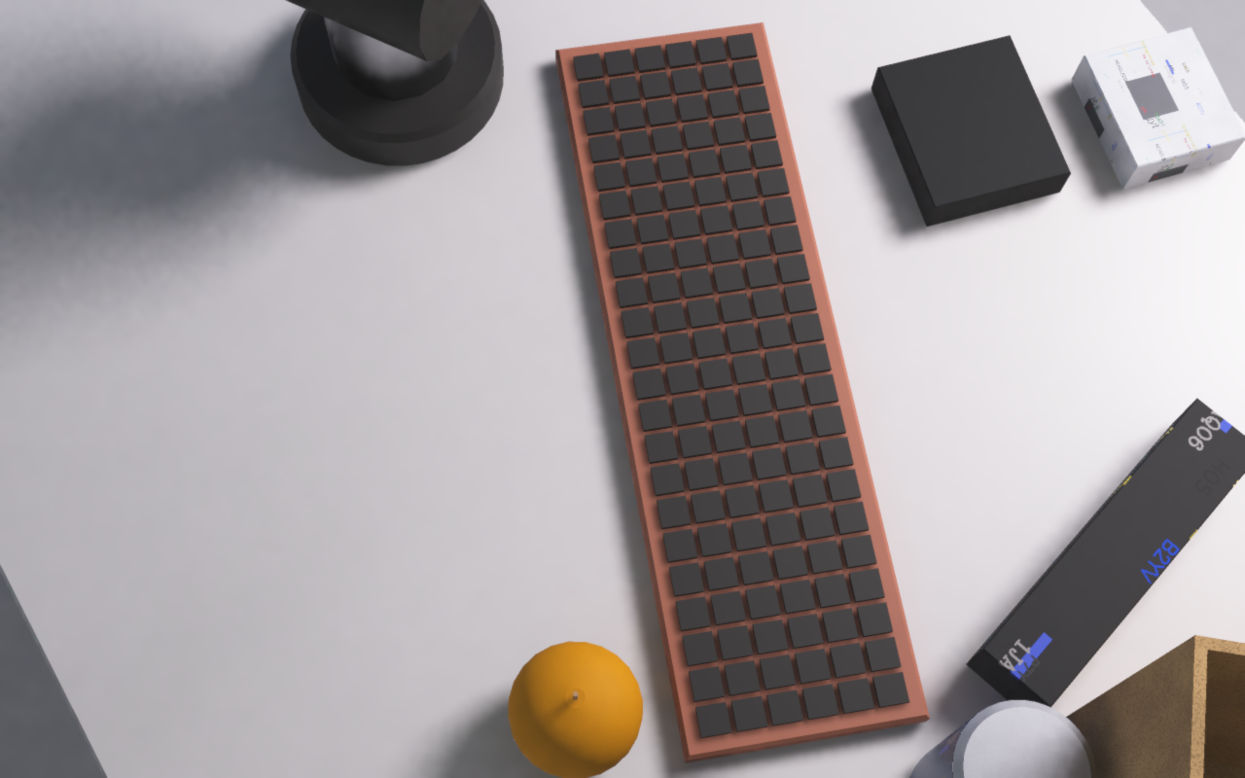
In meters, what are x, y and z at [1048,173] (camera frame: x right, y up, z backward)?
(0.250, 0.127, -0.964)

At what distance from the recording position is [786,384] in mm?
920

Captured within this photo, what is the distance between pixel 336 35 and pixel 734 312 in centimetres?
27.3

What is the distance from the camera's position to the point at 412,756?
2.810ft

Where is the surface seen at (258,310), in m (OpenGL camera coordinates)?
(-0.210, 0.045, -0.946)

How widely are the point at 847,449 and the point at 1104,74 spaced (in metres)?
0.289

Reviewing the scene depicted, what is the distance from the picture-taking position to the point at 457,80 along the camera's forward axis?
96.5 centimetres

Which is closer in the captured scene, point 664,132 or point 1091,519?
point 1091,519

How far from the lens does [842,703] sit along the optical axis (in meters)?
0.855

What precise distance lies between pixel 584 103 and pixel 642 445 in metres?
0.219

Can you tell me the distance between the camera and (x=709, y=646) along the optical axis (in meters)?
0.864

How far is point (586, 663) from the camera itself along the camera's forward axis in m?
0.817

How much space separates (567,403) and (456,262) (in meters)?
0.110

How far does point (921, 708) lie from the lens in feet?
2.817

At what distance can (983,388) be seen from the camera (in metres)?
0.940

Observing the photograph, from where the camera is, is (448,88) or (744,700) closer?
(744,700)

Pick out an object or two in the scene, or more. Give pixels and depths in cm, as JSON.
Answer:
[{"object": "box", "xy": [1157, 108], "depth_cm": 97.8}]

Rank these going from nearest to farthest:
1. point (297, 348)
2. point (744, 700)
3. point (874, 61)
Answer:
point (744, 700)
point (297, 348)
point (874, 61)
